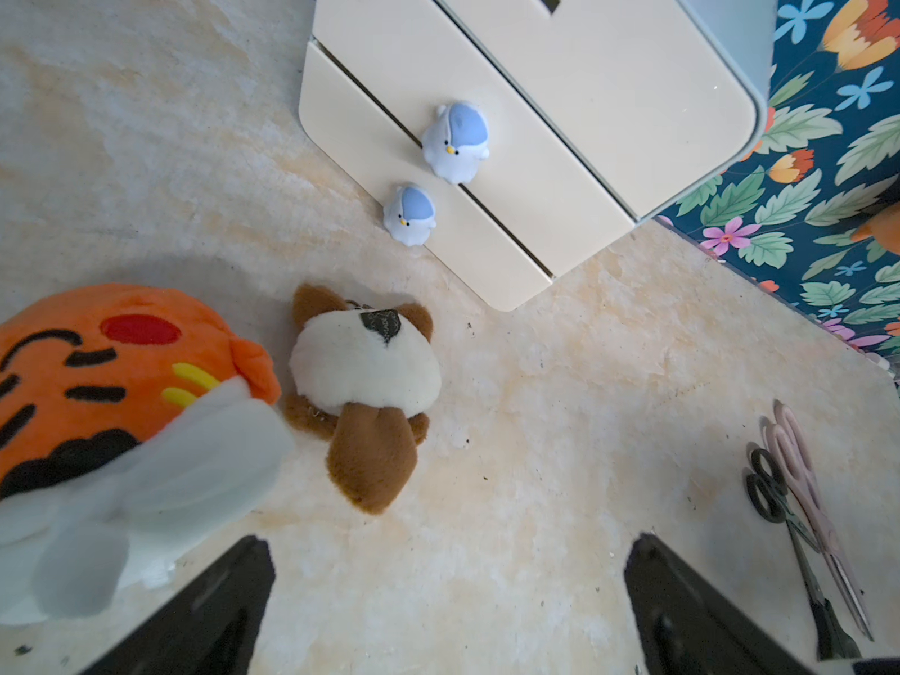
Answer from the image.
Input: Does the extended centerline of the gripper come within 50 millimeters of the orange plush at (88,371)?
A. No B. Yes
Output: A
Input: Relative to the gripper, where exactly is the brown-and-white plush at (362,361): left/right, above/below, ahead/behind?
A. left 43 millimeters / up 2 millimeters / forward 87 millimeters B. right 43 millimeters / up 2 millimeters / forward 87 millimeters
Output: A
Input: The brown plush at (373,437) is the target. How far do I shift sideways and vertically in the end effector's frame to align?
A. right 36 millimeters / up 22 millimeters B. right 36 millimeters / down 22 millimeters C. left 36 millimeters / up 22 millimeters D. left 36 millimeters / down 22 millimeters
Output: D
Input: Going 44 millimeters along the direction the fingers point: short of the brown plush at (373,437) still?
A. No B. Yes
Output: B
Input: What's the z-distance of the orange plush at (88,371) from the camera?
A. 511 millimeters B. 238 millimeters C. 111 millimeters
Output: C
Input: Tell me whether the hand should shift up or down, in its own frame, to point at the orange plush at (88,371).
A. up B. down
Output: A
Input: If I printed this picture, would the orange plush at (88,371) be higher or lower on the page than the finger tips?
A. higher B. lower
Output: A
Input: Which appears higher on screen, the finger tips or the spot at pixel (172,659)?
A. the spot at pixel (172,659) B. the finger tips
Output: B
